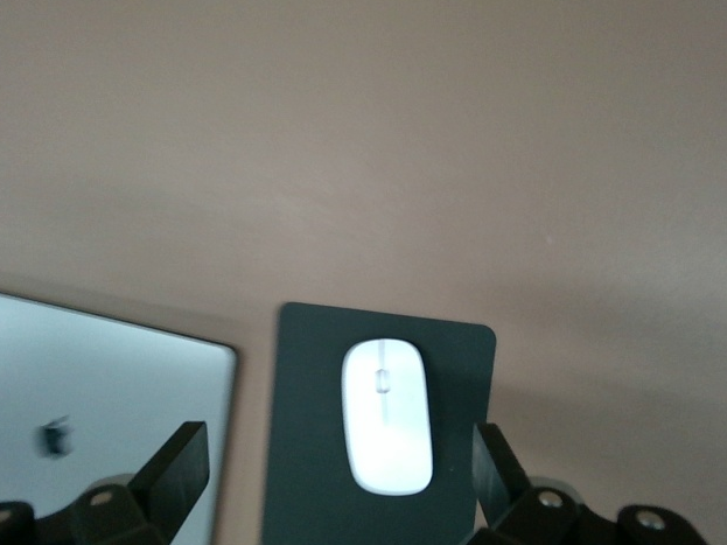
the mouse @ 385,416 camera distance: 12 inches
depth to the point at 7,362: 15 inches
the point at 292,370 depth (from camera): 14 inches
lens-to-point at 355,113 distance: 13 inches
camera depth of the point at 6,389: 15 inches
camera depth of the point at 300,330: 13 inches
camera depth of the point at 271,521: 14 inches
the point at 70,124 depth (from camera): 15 inches
